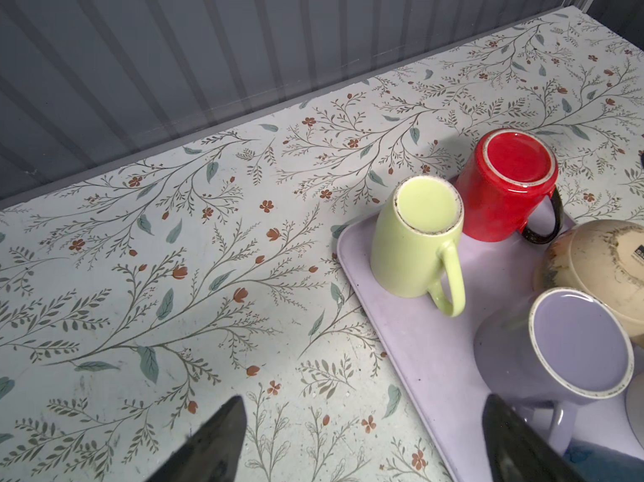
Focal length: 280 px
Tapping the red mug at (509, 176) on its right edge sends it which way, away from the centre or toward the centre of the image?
toward the centre
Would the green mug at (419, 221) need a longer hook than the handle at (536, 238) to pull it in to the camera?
no
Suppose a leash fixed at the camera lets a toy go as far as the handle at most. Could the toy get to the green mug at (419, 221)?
yes
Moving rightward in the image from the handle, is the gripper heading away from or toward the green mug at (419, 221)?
away from
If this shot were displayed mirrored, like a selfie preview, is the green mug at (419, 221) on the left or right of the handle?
right
